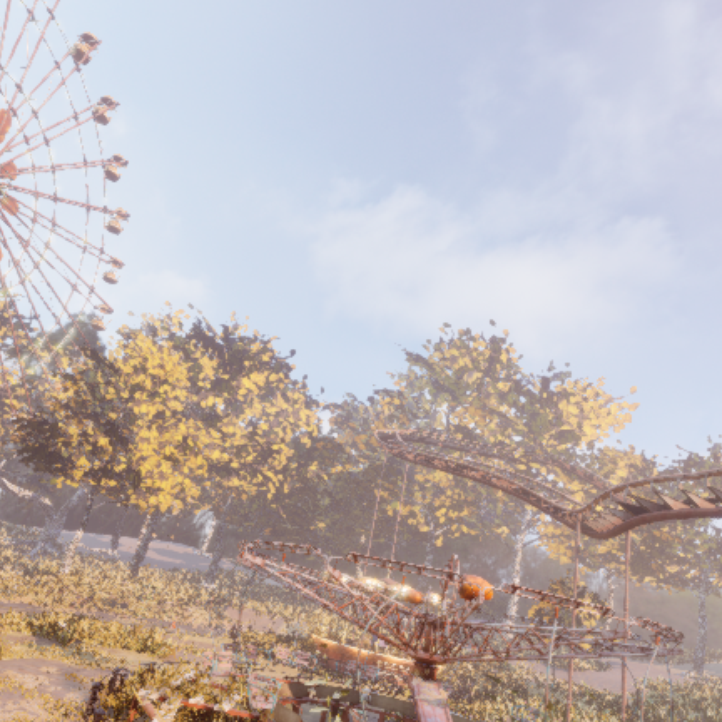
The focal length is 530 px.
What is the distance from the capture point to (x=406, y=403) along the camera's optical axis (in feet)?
259

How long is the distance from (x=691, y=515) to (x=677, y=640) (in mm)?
9175

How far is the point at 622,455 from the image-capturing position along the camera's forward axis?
6488cm

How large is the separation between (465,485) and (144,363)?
1662 inches

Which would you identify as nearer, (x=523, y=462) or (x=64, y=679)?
(x=64, y=679)

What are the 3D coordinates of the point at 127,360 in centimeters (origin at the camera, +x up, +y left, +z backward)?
(-11, 1730, -3838)

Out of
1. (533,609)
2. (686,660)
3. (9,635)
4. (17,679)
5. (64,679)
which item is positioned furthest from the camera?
(686,660)

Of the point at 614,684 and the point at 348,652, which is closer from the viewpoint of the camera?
the point at 348,652

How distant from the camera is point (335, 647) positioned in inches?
1117

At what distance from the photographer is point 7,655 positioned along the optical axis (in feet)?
45.0

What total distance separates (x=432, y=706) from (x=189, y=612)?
37760mm

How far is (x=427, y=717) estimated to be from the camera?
394 inches

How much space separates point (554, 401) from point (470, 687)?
43.1 m

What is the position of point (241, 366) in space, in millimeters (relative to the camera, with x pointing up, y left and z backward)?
(-967, 13427, -58719)

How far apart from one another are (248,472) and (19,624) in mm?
38699

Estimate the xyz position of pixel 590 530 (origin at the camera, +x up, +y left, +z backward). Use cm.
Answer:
(-813, -1069, -2540)

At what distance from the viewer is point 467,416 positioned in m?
77.1

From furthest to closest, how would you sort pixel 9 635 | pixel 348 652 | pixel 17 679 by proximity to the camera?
1. pixel 348 652
2. pixel 9 635
3. pixel 17 679

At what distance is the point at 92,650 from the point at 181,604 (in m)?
27.7

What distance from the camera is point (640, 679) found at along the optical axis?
40.2 metres

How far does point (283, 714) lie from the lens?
389 inches

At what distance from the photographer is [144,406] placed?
39624 millimetres
